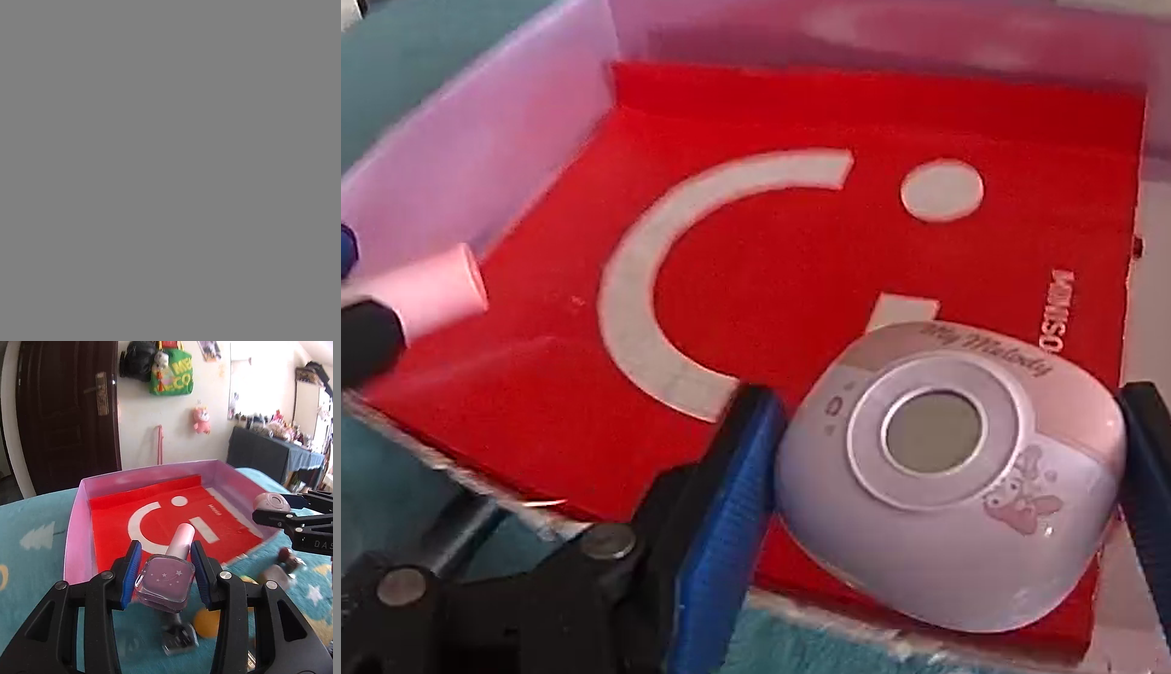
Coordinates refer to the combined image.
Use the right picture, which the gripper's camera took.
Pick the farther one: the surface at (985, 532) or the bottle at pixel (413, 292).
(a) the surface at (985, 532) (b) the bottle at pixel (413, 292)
b
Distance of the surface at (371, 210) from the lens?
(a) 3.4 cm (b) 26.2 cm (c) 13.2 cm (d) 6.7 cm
b
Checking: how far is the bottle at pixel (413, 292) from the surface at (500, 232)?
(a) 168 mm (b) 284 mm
a
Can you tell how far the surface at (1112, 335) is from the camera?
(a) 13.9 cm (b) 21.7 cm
b
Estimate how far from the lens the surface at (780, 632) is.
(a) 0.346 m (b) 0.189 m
b
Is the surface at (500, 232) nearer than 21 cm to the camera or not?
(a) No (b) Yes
a
